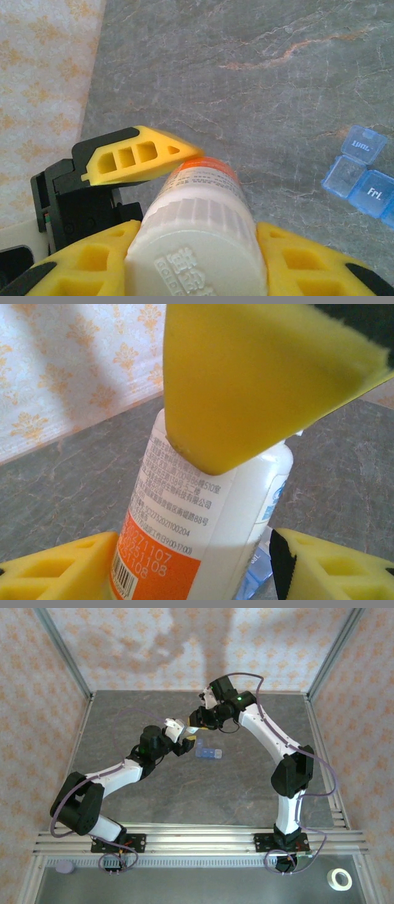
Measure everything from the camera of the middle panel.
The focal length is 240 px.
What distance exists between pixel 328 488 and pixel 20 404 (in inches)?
19.67

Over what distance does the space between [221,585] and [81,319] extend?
467 millimetres

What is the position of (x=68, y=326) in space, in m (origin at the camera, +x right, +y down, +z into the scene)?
(-0.205, -0.206, 0.393)

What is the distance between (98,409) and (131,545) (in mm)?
479

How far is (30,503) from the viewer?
1.107 ft

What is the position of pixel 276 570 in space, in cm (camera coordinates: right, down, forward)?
(2.9, 4.1, 8.4)

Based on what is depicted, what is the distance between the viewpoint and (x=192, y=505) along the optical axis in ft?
0.197

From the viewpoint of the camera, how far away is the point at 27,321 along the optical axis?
1.156 ft

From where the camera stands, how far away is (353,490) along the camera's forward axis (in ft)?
1.130

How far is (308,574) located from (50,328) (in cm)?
46.4

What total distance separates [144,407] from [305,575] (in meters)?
0.499

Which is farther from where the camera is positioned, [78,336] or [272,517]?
[78,336]

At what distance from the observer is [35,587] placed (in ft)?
0.189

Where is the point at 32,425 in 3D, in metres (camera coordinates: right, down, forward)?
(-0.282, -0.048, 0.419)

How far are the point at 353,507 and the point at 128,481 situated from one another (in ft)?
1.043

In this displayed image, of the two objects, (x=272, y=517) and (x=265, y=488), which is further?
(x=272, y=517)

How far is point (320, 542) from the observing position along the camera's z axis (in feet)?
0.244

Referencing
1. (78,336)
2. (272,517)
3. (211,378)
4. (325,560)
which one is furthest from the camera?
(78,336)

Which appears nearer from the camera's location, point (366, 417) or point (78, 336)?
point (78, 336)

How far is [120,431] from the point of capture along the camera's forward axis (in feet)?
1.515

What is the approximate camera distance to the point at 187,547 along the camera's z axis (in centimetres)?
6.1

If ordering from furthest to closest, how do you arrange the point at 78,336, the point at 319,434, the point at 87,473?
the point at 319,434 > the point at 78,336 > the point at 87,473

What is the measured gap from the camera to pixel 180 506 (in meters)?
0.061
